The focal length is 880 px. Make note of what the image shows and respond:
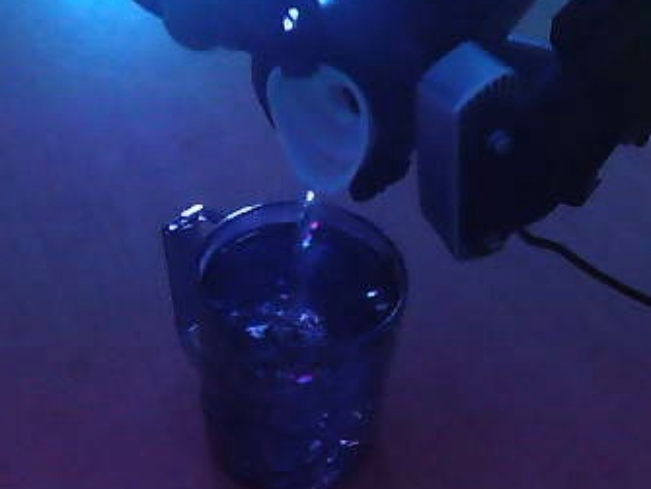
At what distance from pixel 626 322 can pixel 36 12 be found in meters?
0.423

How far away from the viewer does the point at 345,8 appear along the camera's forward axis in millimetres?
280

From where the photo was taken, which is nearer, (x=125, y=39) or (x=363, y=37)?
(x=363, y=37)

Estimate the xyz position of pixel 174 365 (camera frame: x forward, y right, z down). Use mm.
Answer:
(401, -68, 55)

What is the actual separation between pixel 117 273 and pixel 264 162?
115 mm

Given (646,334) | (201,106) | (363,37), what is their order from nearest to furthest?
(363,37) < (646,334) < (201,106)

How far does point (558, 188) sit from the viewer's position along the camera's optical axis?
11.50 inches

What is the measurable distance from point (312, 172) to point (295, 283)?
49 mm

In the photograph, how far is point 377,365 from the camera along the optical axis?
312mm

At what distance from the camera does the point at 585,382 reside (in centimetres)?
41.1

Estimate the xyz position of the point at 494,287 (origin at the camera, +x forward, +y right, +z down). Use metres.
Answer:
(0.452, 0.087, 0.022)

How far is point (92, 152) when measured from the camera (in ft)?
1.653

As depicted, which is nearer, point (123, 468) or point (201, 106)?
point (123, 468)

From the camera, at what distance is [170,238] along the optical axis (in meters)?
0.351

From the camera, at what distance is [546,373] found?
0.413 meters

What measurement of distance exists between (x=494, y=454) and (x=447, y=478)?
0.083 ft

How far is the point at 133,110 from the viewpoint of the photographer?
53.6 cm

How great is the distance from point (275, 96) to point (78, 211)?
202 millimetres

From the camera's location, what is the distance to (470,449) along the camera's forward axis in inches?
14.93

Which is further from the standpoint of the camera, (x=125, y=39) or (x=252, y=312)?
(x=125, y=39)

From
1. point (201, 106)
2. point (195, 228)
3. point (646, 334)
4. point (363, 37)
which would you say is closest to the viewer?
point (363, 37)

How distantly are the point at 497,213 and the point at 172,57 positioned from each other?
348 mm

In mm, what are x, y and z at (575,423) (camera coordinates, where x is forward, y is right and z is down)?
(393, 114, 81)
